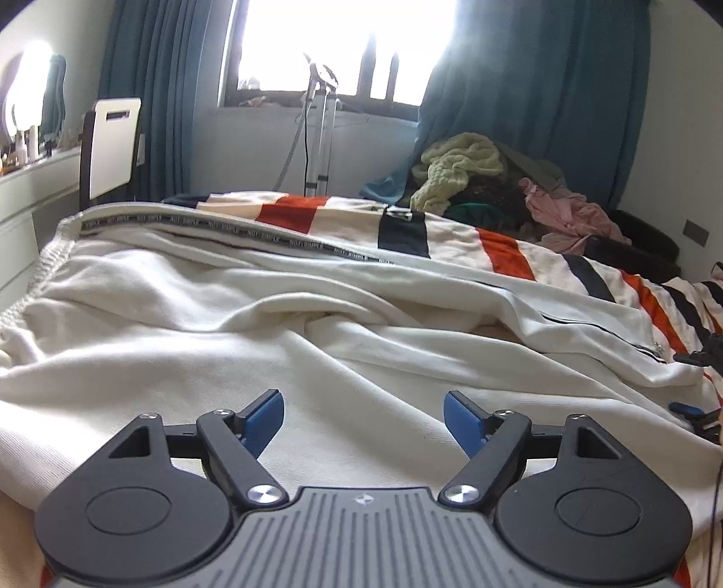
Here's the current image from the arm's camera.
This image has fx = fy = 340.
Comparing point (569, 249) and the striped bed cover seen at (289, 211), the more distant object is point (569, 249).
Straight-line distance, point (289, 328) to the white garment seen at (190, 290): 116 mm.
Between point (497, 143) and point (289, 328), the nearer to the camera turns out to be point (289, 328).
